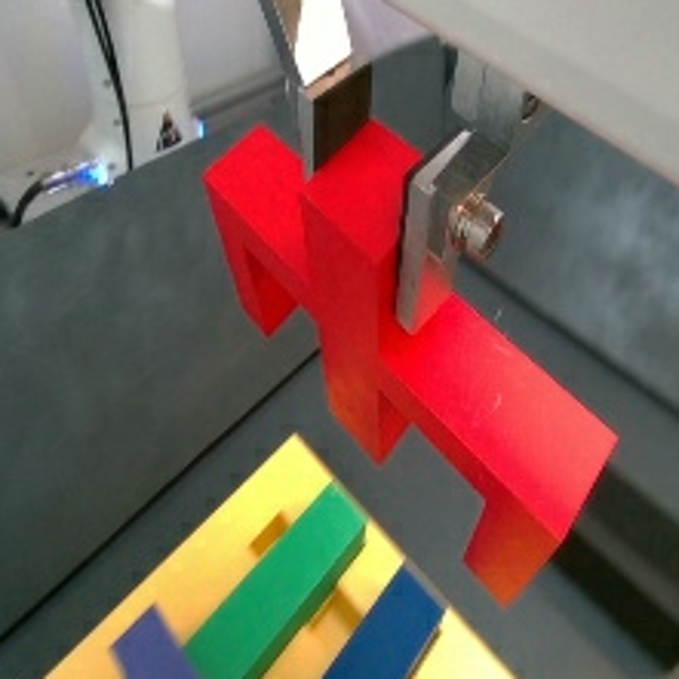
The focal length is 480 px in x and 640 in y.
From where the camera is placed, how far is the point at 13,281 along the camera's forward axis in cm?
38.3

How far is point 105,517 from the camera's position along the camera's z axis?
410 millimetres

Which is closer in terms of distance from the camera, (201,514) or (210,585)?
(210,585)

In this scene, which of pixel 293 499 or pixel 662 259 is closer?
pixel 293 499

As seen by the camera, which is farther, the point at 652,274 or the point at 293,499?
the point at 652,274

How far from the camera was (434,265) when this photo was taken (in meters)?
0.125

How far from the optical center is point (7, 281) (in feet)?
1.246

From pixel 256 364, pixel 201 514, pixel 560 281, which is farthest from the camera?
pixel 560 281

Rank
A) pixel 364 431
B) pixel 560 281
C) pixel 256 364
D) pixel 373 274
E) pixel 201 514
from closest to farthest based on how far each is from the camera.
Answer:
pixel 373 274, pixel 364 431, pixel 201 514, pixel 256 364, pixel 560 281

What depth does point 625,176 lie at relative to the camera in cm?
58.8

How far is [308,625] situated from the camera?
1.145 feet

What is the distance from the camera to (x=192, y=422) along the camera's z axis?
0.459m

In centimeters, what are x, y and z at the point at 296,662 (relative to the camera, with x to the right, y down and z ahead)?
(-2.9, 16.3, 31.9)

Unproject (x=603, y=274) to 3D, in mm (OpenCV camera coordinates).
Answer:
(325, -59, 586)

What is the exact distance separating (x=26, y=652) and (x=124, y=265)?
0.803 ft

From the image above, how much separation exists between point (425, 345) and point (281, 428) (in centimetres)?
36.4

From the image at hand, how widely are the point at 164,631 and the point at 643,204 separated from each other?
60.9 centimetres

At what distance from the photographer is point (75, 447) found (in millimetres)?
400

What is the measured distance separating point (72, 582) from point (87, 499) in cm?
5.2

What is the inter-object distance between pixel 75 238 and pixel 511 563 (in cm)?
40.0

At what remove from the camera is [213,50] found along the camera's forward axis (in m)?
0.874

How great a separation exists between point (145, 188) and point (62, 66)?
48.2 centimetres

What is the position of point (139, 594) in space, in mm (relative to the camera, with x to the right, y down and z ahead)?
(-142, 136, 338)
